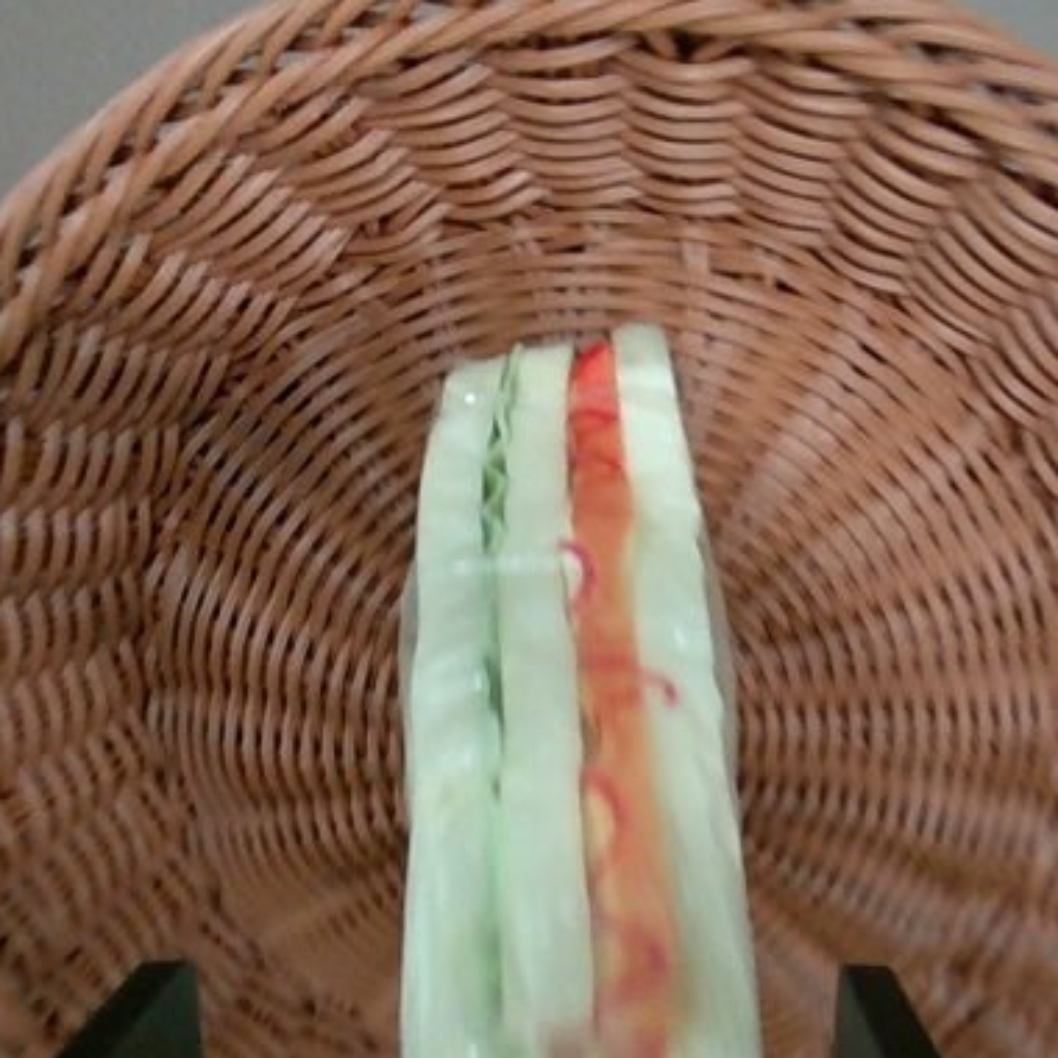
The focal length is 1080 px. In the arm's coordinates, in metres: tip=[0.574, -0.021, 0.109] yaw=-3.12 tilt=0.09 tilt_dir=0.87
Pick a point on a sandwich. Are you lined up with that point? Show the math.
Sandwich: pixel (574, 764)
Spot straight below the gripper: (526, 981)
Gap right in the image ~ 0.008 m
Gap up in the image ~ 0.032 m
Image right, in the arm's axes = (cos(yaw), sin(yaw)) = (cos(-3.12), sin(-3.12)) = (-1.000, -0.022)
Image up, in the arm's axes = (-sin(yaw), cos(yaw)) = (0.022, -1.000)
Move = gap right * image right + gap up * image up = 0.008 * (-1.000, -0.022) + 0.032 * (0.022, -1.000) = (-0.007, -0.032) m
Target = tip + move = (0.574, -0.021) + (-0.007, -0.032) = (0.567, -0.053) m
Length of the move = sqrt((-0.007)**2 + (-0.032)**2) = 0.033 m
Lined up (within 0.02 m)? 0.033 >= 0.02, so no
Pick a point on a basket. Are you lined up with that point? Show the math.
Basket: pixel (1045, 652)
Spot straight below the gripper: (526, 981)
Gap right in the image ~ 0.106 m
Gap up in the image ~ 0.028 m
Image right, in the arm's axes = (cos(yaw), sin(yaw)) = (cos(-3.12), sin(-3.12)) = (-1.000, -0.022)
Image up, in the arm's axes = (-sin(yaw), cos(yaw)) = (0.022, -1.000)
Move = gap right * image right + gap up * image up = 0.106 * (-1.000, -0.022) + 0.028 * (0.022, -1.000) = (-0.105, -0.030) m
Target = tip + move = (0.574, -0.021) + (-0.105, -0.030) = (0.469, -0.051) m
Length of the move = sqrt((-0.105)**2 + (-0.030)**2) = 0.109 m
Lined up (within 0.02 m)? 0.109 >= 0.02, so no
